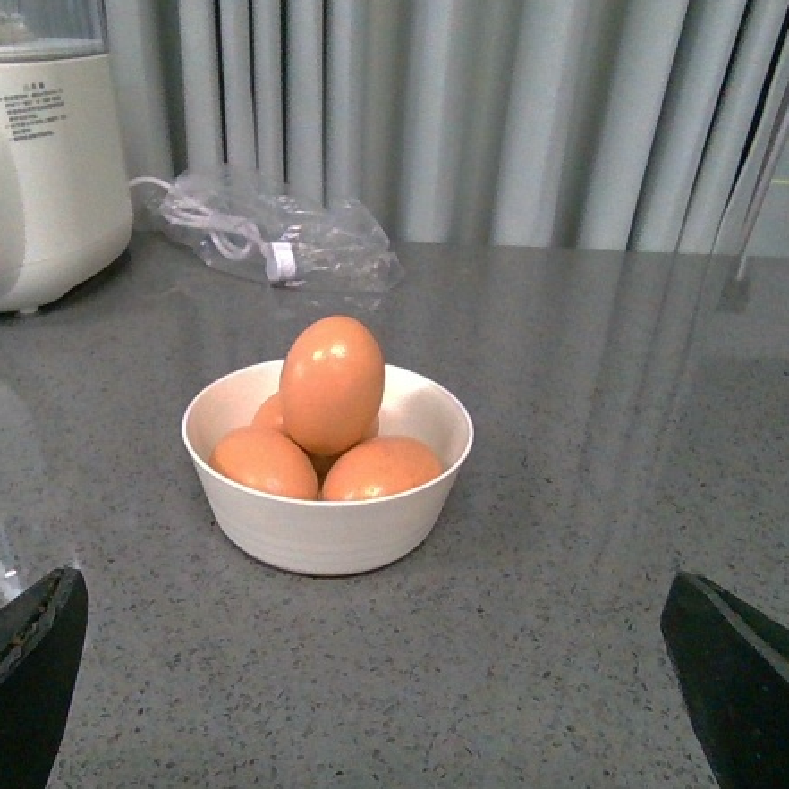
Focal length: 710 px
**Question:** Estimate the left/right move needed to align the gripper with the white bowl at (326,517). (in cm) Use signs: + is left.
**Answer:** +0.1

**Question:** How far in front of the end effector tip, along its axis, is the white bowl at (326,517), in cm?
**Answer:** 12.4

